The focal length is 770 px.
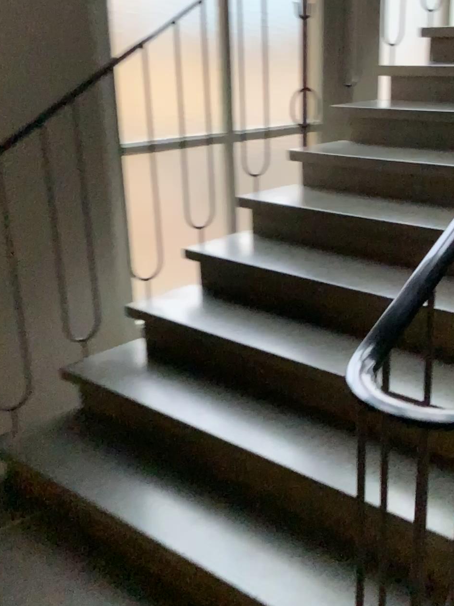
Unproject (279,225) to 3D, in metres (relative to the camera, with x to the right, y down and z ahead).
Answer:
(0.21, -0.31, 3.12)

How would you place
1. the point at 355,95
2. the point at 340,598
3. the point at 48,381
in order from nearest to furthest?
the point at 340,598 → the point at 48,381 → the point at 355,95

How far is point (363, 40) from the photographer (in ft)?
12.7

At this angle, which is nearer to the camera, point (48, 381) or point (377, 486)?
point (377, 486)

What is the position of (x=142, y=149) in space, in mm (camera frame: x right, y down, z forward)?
(-369, -665, 3380)

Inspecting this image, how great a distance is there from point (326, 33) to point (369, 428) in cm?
300

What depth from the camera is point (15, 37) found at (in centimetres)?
280

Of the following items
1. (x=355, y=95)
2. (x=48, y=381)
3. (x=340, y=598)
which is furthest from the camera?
(x=355, y=95)

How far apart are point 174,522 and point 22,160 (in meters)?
1.53

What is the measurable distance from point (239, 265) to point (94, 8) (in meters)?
1.13

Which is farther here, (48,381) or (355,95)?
(355,95)

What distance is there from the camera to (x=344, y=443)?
7.15 feet

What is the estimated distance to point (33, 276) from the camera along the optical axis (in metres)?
3.07

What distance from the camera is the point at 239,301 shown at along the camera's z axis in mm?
2962

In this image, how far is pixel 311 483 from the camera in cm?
201

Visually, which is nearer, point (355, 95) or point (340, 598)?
point (340, 598)

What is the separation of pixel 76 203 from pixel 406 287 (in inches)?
81.9

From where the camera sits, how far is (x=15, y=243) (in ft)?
9.77

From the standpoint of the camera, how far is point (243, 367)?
262cm

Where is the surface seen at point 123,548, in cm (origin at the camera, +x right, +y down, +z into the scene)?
(-29, 69, 218)

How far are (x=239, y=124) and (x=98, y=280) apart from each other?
103 cm

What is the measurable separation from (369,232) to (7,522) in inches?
62.3

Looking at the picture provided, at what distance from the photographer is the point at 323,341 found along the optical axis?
2.51 meters
